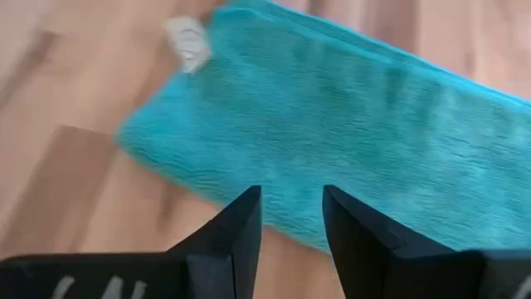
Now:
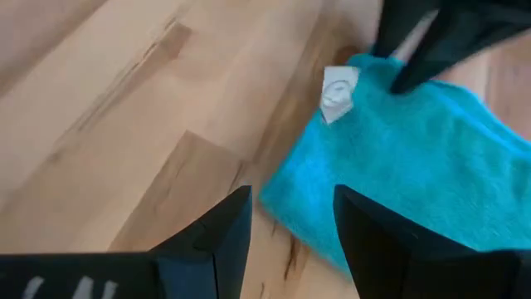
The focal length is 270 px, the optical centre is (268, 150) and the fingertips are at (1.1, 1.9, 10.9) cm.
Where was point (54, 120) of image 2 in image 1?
out of view
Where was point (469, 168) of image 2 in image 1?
[338, 87]
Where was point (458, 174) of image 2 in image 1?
[327, 95]
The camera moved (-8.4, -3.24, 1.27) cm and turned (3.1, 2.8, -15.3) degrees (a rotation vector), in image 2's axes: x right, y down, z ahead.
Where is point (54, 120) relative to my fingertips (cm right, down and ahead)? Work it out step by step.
Match in image 1: out of view, so can't triangulate
Depth ≈ 13.7 cm
Right of the camera = (x − centre x) × depth / focal length = (54 − 268) × 13.7 / 270 = -10.9 cm
Down from the camera = (y − centre y) × depth / focal length = (120 − 150) × 13.7 / 270 = -1.5 cm
Offset = (right, down, depth) − fingertips = (-10.9, -1.5, 13.7) − (1.1, 1.9, 10.9) = (-12.0, -3.4, 2.8) cm
If I closed now, would that point be between the fingertips? no
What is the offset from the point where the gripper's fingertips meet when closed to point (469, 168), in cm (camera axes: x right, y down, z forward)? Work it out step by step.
Match in image 1: (338, 87)
Lens distortion: small
Without the rotation = (338, 87) rotated by (-3.1, -2.8, 15.3) degrees = (336, 121)
Disparity in x = 336 − 469 = -133 px
Pixels from centre = 336 − 268 = 68 px
Depth = (focal length × move right − pixels from centre × move ahead) / disparity = (270 × (-8.4) − 68 × 1.27) / (-133) = (-2268 − 86.36) / (-133) = -2354.36 / (-133) = 17.7 cm
Right of the camera = (x − centre x) × depth / focal length = (469 − 268) × 17.7 / 270 = 13.2 cm
Down from the camera = (y − centre y) × depth / focal length = (168 − 150) × 17.7 / 270 = 1.2 cm
Offset = (right, down, depth) − fingertips = (13.2, 1.2, 17.7) − (1.1, 1.9, 10.9) = (12.1, -0.7, 6.8) cm
If I closed now, would that point be between the fingertips? no
